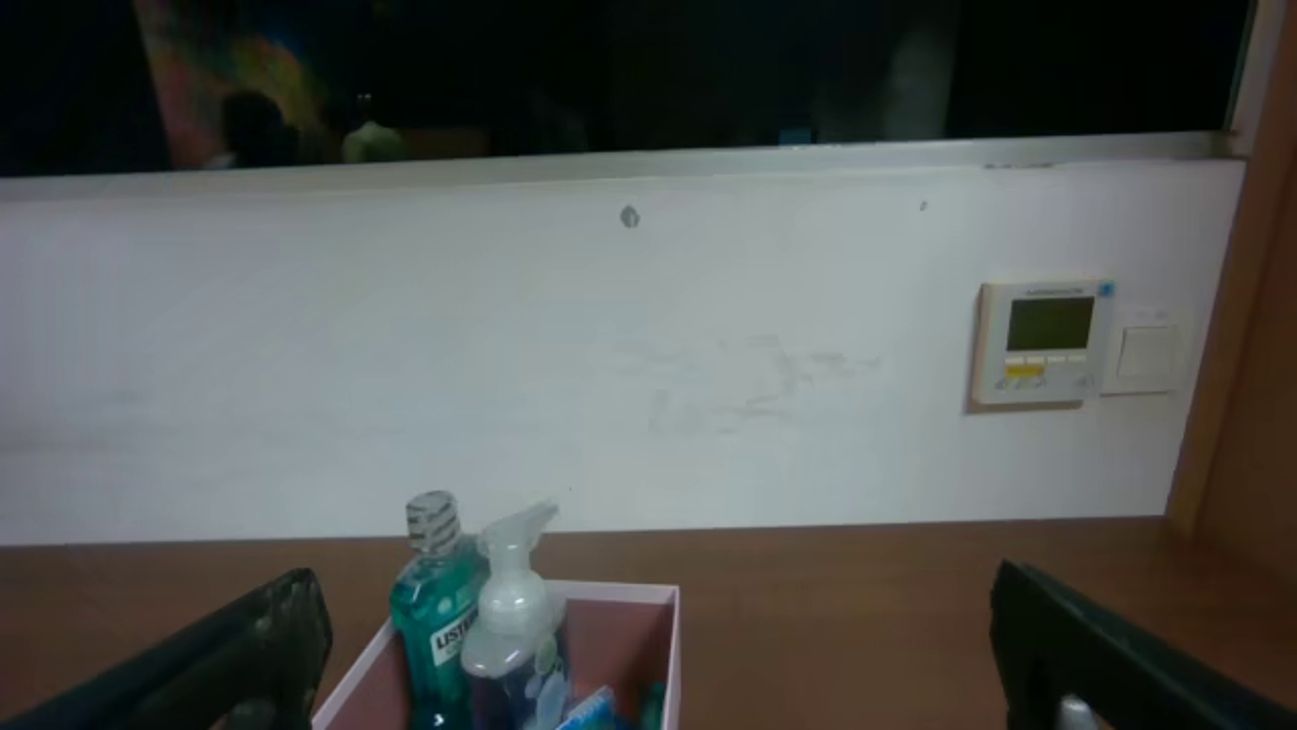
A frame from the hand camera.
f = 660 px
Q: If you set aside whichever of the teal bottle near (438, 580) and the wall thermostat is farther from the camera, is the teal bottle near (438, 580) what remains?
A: Yes.
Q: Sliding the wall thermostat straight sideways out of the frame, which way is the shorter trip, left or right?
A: Right.
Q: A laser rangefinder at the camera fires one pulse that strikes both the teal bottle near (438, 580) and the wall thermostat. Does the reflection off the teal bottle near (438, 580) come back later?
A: No.
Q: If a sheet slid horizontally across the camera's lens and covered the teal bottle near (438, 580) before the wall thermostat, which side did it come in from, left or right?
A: Left.
